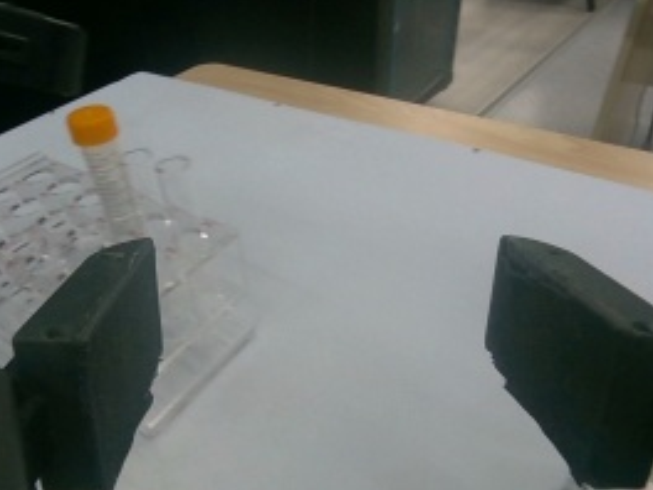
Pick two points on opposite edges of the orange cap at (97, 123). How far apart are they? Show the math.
Real size ≈ 2.0 cm
Edge pixels: (69, 131), (115, 119)
Size in the image = √((115 - 69)² + (131 - 119)²) = 48 px
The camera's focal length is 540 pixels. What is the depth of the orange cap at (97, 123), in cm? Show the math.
Depth = focal length × real size / size in the image = 540 × 2.0 / 48 = 22.5 cm
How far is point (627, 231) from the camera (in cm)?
34.1
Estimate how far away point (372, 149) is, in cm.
44.5
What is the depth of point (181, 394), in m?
0.260
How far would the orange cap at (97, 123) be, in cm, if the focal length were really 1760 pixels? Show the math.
Depth = focal length × real size / size in the image = 1760 × 2.0 / 48 = 73.3 cm
